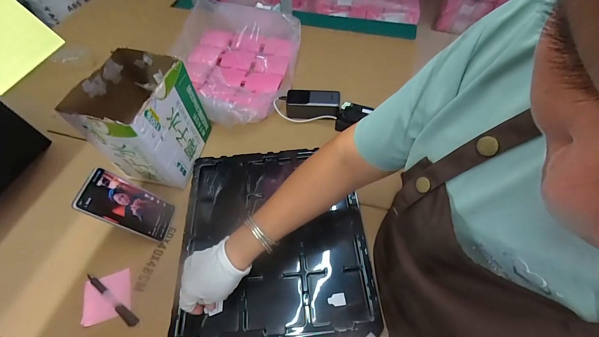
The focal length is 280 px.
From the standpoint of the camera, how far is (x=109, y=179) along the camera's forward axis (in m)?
0.479

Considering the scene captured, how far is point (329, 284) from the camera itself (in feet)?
1.580

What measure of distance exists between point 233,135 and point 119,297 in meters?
0.404

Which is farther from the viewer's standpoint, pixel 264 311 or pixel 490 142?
pixel 264 311

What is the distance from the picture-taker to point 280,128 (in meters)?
0.701

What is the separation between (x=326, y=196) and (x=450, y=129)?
7.85 inches

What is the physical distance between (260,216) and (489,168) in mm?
298

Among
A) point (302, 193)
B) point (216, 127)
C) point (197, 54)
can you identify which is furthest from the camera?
point (197, 54)

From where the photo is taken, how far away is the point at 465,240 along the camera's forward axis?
277 mm

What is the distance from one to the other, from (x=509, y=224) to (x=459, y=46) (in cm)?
16.6

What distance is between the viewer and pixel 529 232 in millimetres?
220

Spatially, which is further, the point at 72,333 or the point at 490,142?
the point at 72,333

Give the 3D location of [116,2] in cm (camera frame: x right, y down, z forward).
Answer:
(-92.2, -83.5, 141.6)

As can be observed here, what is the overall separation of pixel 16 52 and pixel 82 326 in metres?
0.440

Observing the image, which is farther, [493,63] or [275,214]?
[275,214]

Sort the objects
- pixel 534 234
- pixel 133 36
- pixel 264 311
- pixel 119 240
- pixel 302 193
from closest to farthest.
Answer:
pixel 534 234 → pixel 302 193 → pixel 264 311 → pixel 119 240 → pixel 133 36

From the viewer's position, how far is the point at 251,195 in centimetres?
58.0

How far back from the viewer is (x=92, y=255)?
0.521 m

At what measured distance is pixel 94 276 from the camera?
509mm

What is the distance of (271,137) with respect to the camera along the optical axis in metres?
0.712

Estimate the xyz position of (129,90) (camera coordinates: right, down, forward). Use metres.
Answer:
(-0.358, -0.165, 0.591)

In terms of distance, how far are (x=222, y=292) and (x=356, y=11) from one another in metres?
1.964

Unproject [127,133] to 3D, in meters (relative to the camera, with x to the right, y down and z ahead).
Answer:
(-0.274, -0.056, 0.448)
